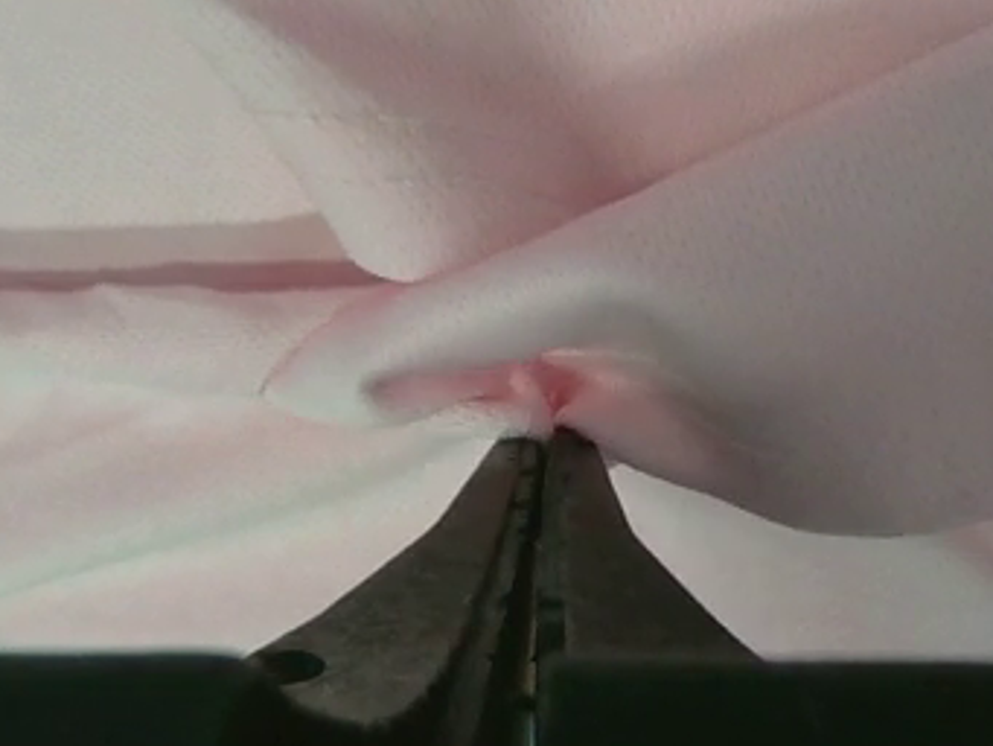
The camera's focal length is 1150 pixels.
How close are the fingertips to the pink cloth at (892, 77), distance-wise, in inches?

About 2.5 inches

